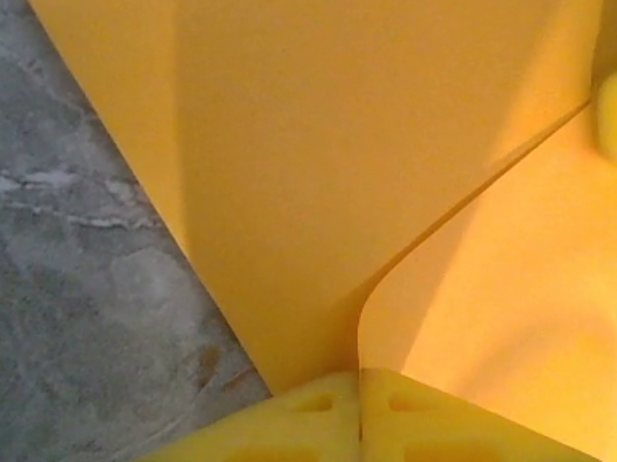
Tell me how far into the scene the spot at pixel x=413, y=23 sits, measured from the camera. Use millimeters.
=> approximately 91 millimetres
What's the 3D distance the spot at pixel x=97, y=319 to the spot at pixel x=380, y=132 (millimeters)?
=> approximately 46 millimetres
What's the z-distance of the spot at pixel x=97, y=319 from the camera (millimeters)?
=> approximately 83 millimetres
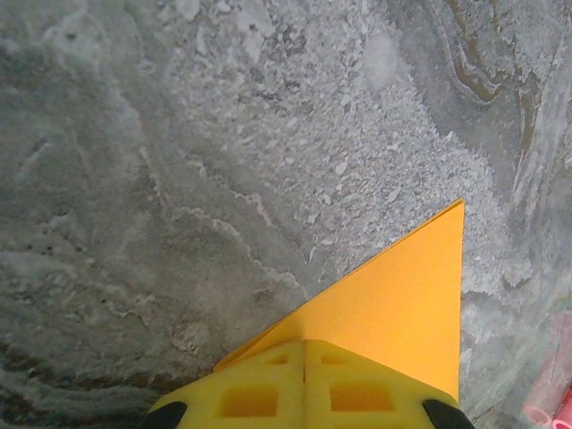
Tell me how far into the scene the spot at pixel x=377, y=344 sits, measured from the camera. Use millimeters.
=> approximately 116 millimetres
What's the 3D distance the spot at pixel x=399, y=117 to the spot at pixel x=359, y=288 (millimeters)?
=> approximately 47 millimetres
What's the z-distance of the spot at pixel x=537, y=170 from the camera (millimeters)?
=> approximately 166 millimetres
